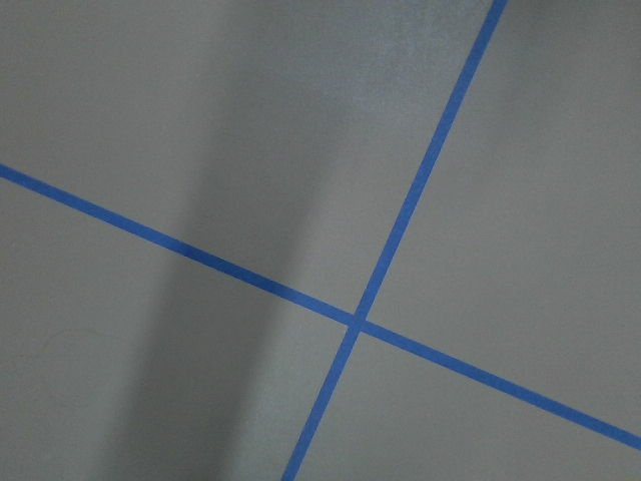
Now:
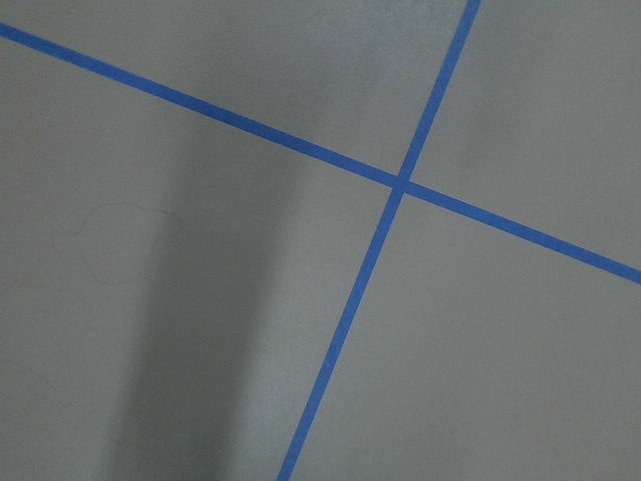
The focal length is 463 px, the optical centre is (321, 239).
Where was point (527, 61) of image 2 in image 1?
[487, 209]
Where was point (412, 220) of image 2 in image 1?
[367, 360]
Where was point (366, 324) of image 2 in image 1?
[317, 460]
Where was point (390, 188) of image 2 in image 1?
[346, 327]
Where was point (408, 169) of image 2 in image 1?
[364, 309]
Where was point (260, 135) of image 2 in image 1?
[220, 269]
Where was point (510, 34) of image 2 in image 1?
[470, 182]
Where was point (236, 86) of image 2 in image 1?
[199, 221]
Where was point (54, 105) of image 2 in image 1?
[22, 231]
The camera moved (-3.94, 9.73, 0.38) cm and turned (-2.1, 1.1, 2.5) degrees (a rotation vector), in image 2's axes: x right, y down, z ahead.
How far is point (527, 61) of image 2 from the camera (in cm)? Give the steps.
Same point in image 1: (487, 209)
Lens distortion: small
Corrected for the turn = (487, 209) rotated by (2.1, -1.1, -2.5) degrees = (476, 185)
Shift in y = 185 - 61 = 124 px
Pixels from centre = 185 - 239 = -54 px
Depth = (focal length * move down - pixels from centre * move ahead) / shift = (463 * 9.73 - (-54) * 0.38) / 124 = (4504.99 - (-20.52)) / 124 = 4525.51 / 124 = 36.5 cm
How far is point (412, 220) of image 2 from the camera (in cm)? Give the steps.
Same point in image 1: (367, 360)
Lens distortion: small
Corrected for the turn = (367, 360) rotated by (2.1, -1.1, -2.5) degrees = (362, 340)
Shift in y = 340 - 220 = 120 px
Pixels from centre = 340 - 239 = 101 px
Depth = (focal length * move down - pixels from centre * move ahead) / shift = (463 * 9.73 - 101 * 0.38) / 120 = (4504.99 - 38.38) / 120 = 4466.61 / 120 = 37.2 cm
